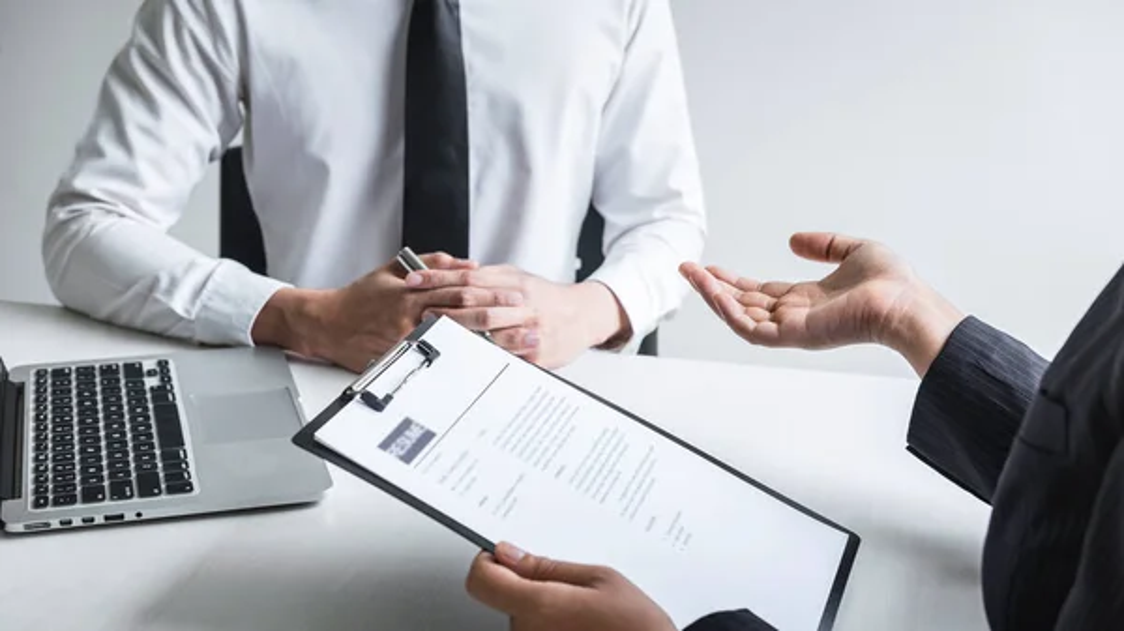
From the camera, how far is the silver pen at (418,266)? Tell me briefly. Approximately 1.80 m.
